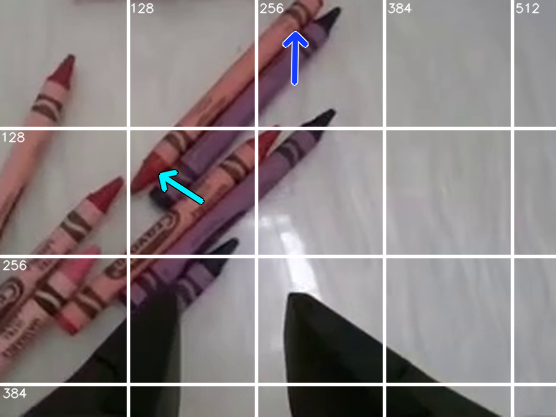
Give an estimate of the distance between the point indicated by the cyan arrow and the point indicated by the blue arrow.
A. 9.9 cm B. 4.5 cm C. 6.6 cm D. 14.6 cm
C.
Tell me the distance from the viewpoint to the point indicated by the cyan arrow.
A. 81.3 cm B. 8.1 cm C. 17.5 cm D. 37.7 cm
C.
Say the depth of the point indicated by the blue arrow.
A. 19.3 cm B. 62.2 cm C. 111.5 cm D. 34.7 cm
A.
